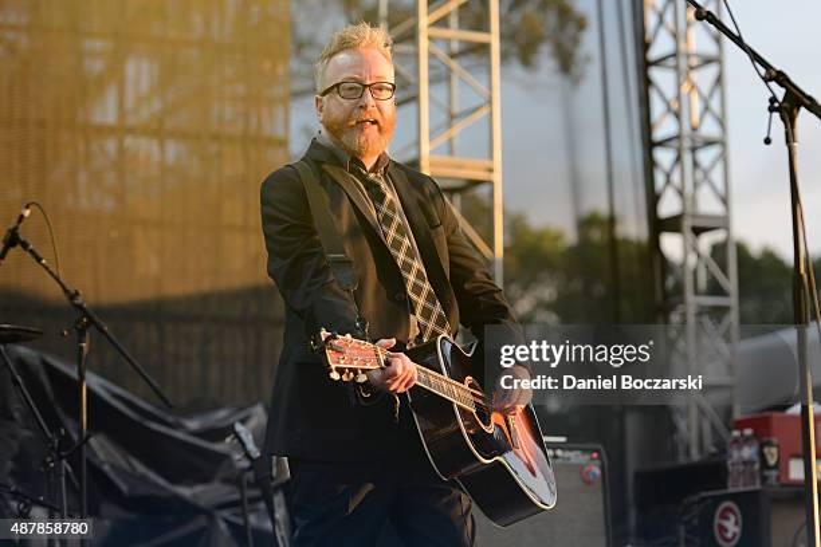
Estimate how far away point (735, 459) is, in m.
11.24
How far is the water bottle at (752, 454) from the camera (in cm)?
1089.2
